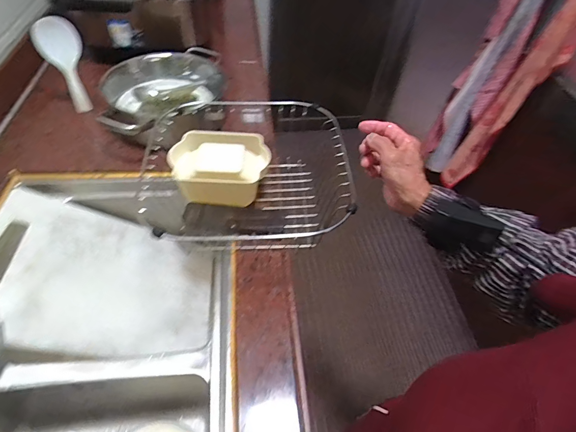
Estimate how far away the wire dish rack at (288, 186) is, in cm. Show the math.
Edges: (136, 195), (356, 193)
Real span: about 42.4 cm
Span in pixels = sqrt((356 - 136)^2 + (195 - 193)^2) = 220 px
Focal length: about 350 px
Distance = focal length * real span / span in pixels = 350 * 42.4 / 220 = 67.5 cm
